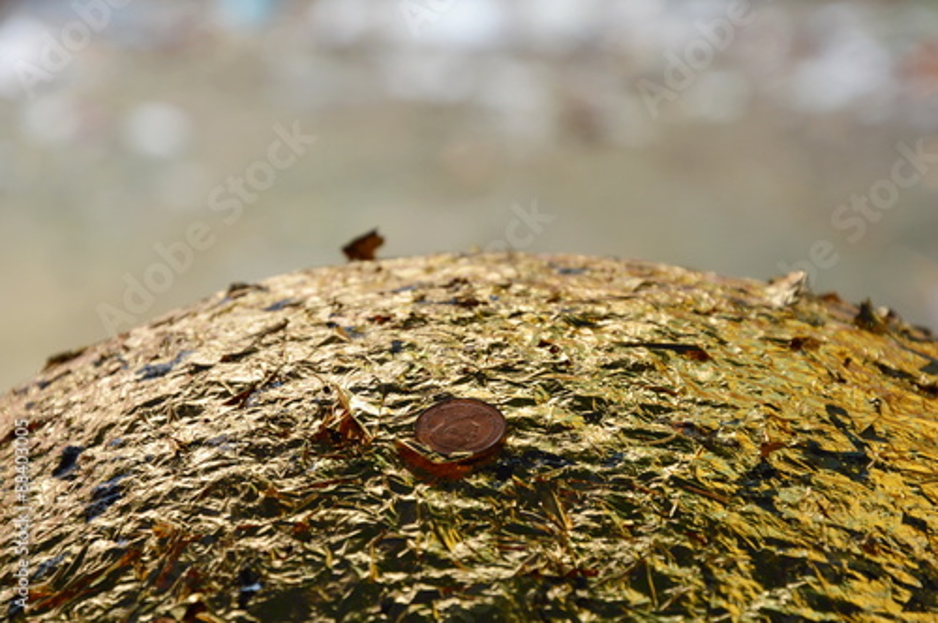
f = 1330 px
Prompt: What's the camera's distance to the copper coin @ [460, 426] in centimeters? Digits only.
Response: 26.1

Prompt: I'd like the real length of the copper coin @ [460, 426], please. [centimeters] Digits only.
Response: 1.7

